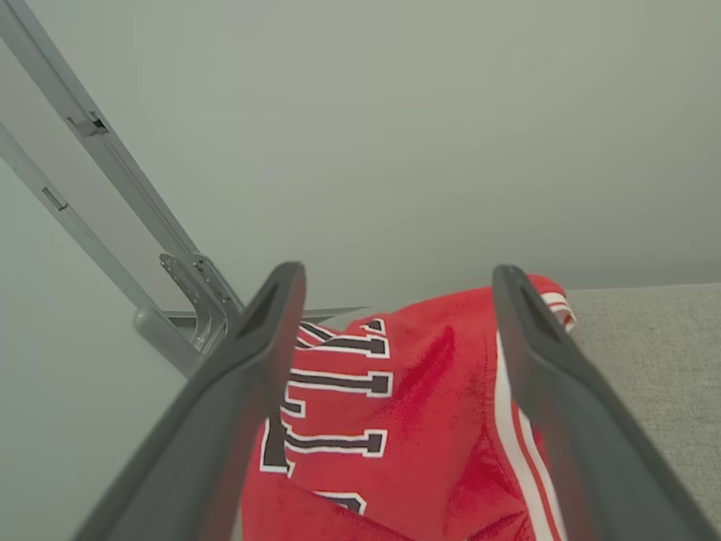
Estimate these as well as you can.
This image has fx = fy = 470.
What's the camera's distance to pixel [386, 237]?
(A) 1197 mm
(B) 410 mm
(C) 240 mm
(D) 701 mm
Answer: D
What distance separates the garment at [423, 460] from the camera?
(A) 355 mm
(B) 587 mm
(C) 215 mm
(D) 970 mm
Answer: C
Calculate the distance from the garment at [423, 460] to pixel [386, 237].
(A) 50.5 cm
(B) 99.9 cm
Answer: A
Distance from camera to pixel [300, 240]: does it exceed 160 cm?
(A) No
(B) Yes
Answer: A
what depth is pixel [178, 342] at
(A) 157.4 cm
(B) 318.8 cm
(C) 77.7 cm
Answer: C
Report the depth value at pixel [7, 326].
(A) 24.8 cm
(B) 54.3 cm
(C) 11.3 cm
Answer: B
